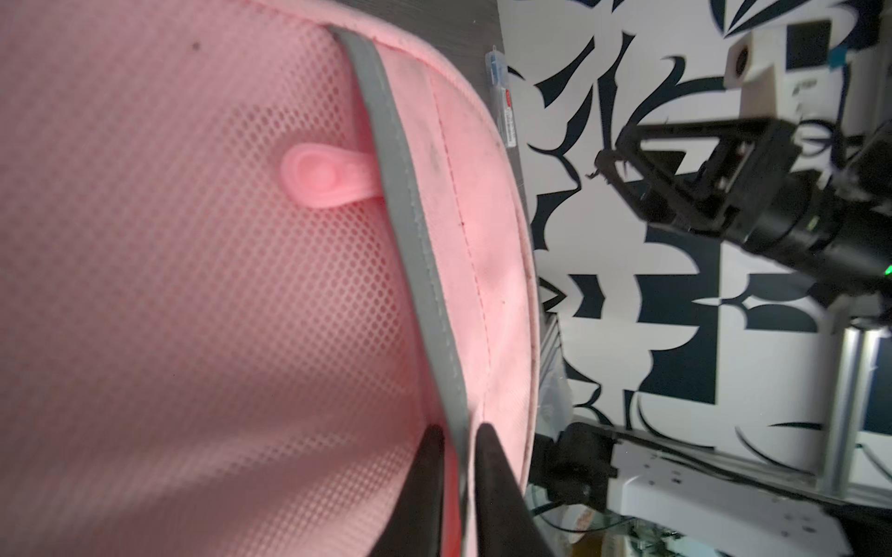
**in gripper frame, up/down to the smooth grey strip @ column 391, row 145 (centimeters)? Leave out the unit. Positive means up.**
7.9

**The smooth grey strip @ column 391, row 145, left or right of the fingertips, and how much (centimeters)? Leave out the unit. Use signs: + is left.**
1.3

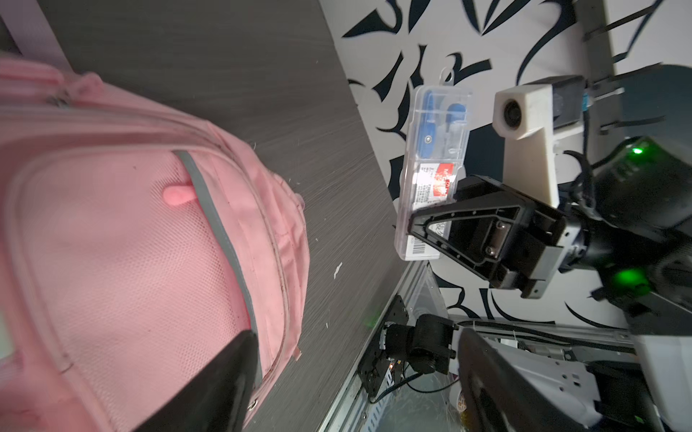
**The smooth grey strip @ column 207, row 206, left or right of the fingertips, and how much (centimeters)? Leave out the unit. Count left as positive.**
11.7

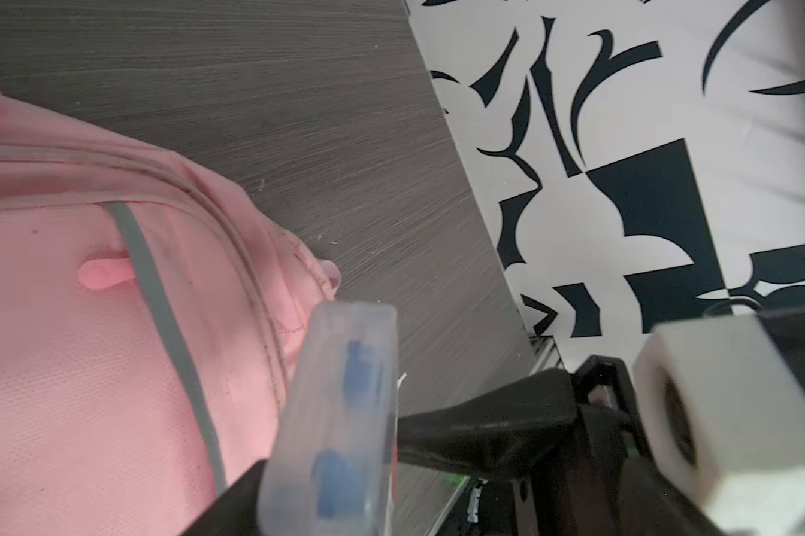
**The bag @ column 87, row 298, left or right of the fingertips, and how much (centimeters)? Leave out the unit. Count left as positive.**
17.0

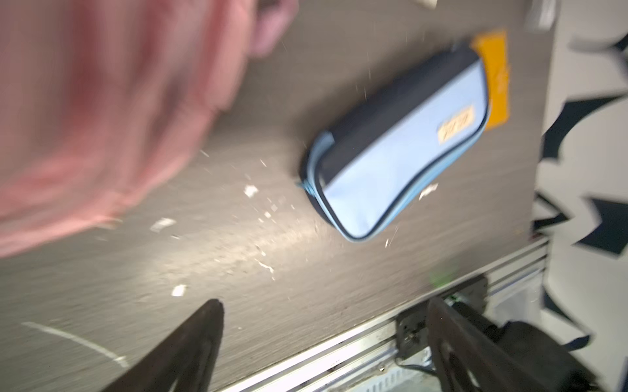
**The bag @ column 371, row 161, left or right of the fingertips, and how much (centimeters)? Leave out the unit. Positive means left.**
-5.0

